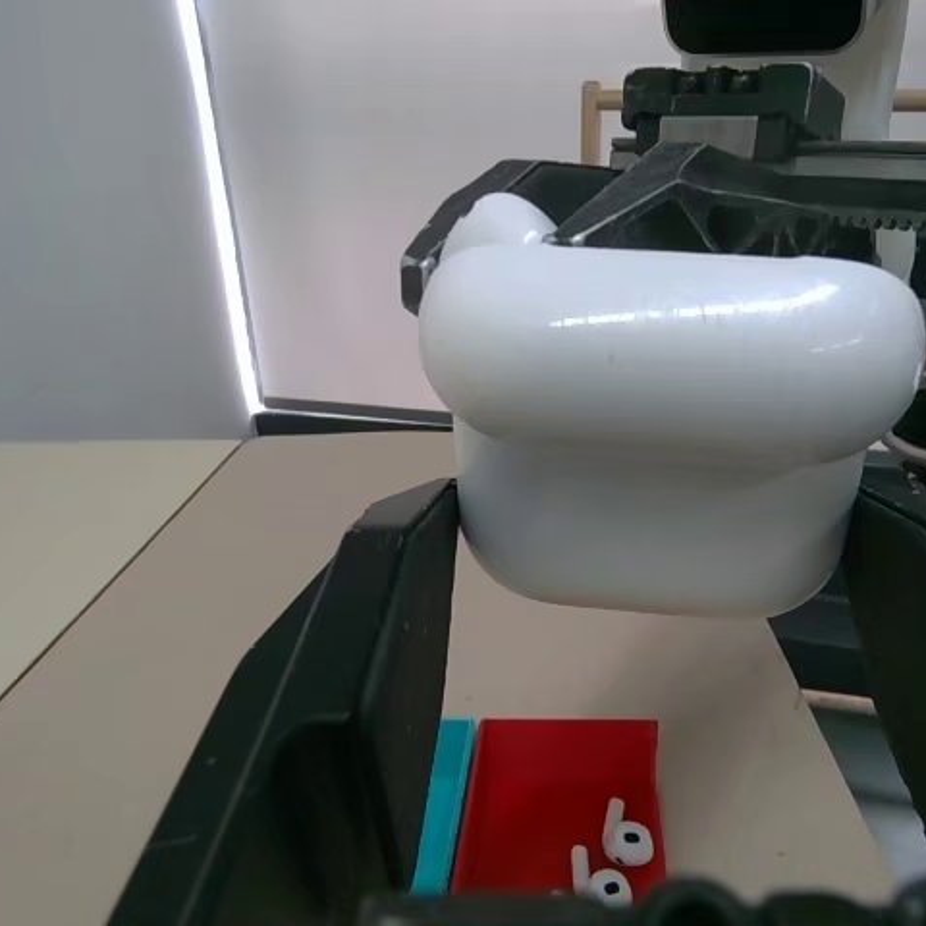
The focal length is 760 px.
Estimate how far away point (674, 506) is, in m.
0.09
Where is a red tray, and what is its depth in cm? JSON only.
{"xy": [544, 776], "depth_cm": 30.9}
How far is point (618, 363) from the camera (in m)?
0.07
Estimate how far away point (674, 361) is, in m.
0.07
